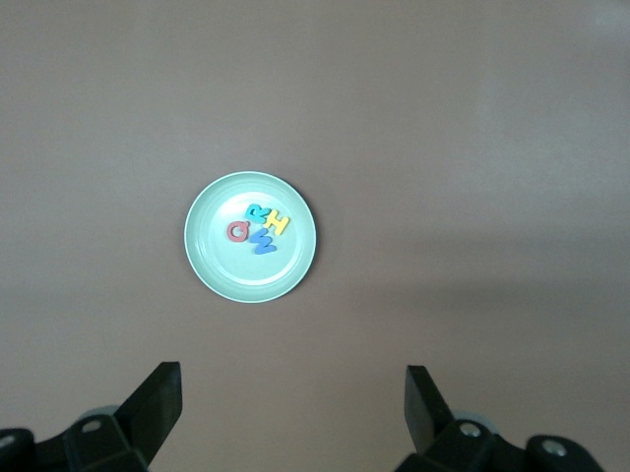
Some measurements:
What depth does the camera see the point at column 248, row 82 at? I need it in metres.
Estimated at 0.577m.
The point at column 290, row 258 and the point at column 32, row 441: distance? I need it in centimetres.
Best guess: 49.6cm.
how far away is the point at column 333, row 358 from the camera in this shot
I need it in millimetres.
About 620mm.
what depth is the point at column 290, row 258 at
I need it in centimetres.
It's 59.6cm away.
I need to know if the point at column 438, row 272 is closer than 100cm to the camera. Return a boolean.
True
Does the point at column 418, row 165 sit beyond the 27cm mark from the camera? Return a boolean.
True
